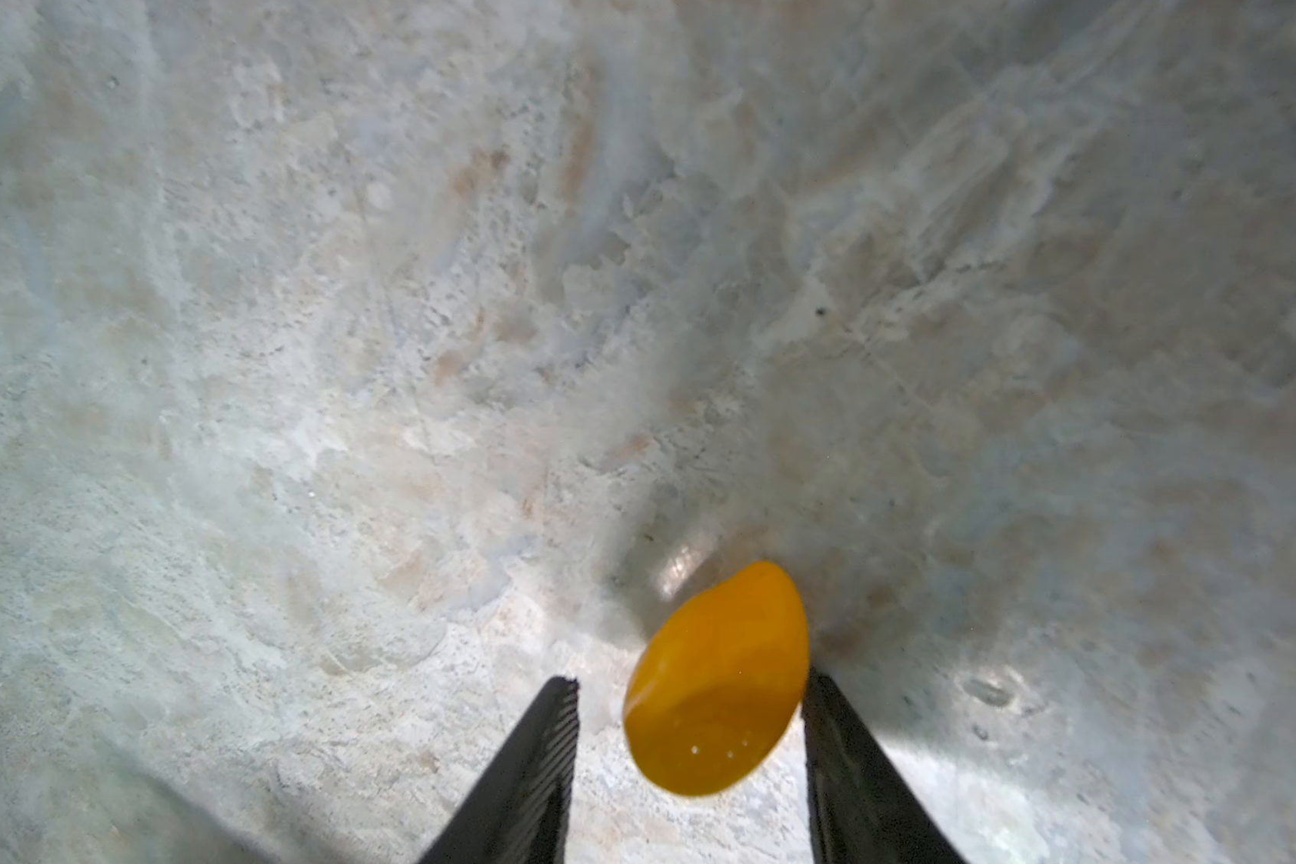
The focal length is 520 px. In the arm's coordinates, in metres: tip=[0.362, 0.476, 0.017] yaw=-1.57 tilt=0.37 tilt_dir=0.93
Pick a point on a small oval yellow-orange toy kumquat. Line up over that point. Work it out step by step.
Small oval yellow-orange toy kumquat: pixel (717, 687)
Going straight down, the gripper lands at: (678, 706)
Gap right in the image ≈ 0.009 m
Gap up in the image ≈ 0.013 m
Image right, in the arm's axes = (cos(yaw), sin(yaw)) = (cos(-1.57), sin(-1.57)) = (0.001, -1.000)
Image up, in the arm's axes = (-sin(yaw), cos(yaw)) = (1.000, 0.001)
Move = gap right × image right + gap up × image up = 0.009 × (0.001, -1.000) + 0.013 × (1.000, 0.001) = (0.013, -0.009) m
New position = tip + move = (0.362, 0.476) + (0.013, -0.009) = (0.375, 0.467) m
Distance to move = √(0.013² + (-0.009)²) = 0.016 m
Lined up already (within 0.02 m)? 0.016 < 0.02, so yes
